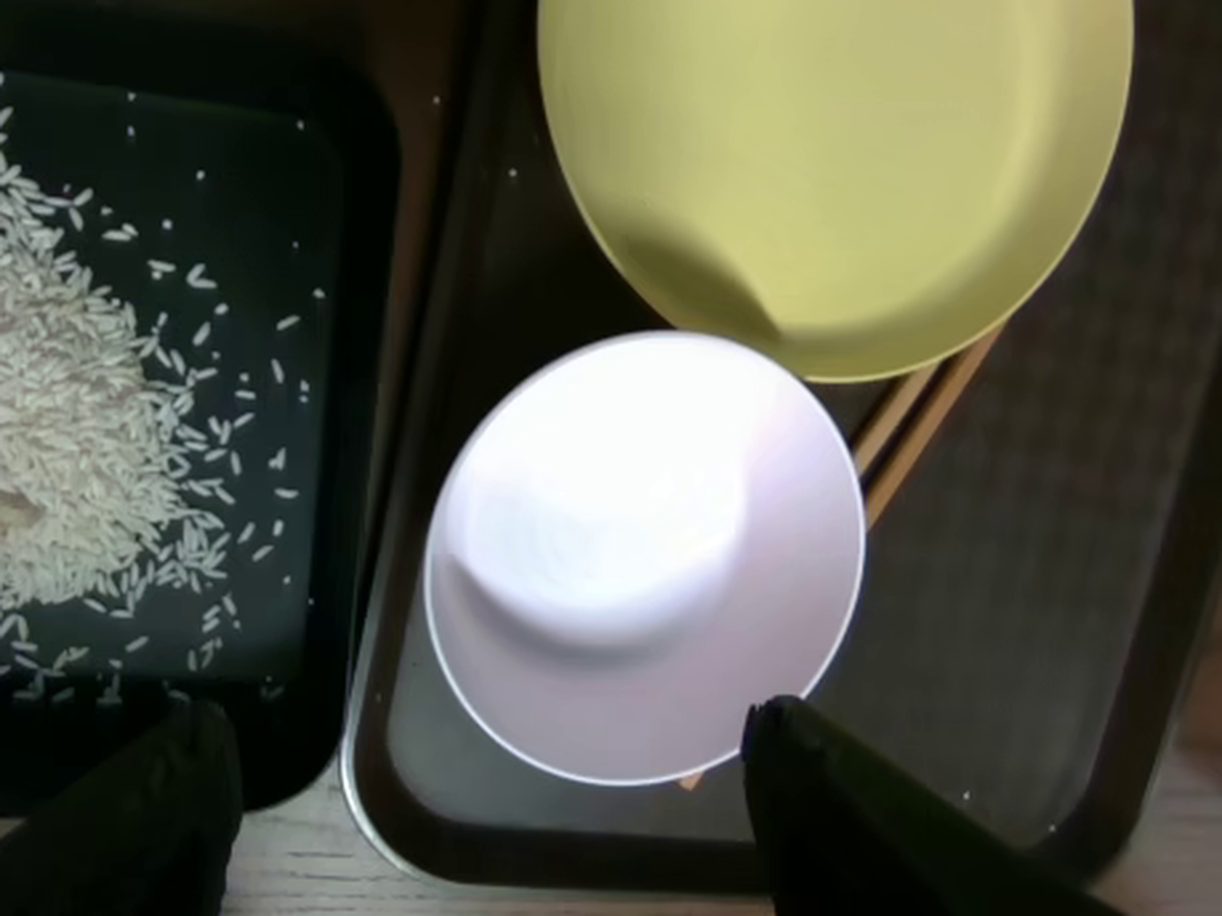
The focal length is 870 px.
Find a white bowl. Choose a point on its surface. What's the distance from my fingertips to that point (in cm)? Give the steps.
Where the fingertips would meet: at (477, 744), depth ≈ 9.5 cm
White bowl: at (648, 539), depth ≈ 26.6 cm
Ahead = object depth - fingertip depth = 26.6 - 9.5 = 17.1 cm
Right of the fingertips ≈ 5.1 cm
Down from the fingertips ≈ -0.3 cm
Distance = sqrt(ahead^2 + right^2 + down^2) = sqrt(17.1^2 + 5.1^2 + (-0.3)^2) = 17.8 cm
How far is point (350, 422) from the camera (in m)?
0.238
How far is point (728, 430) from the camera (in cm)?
24.9
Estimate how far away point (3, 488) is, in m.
0.223
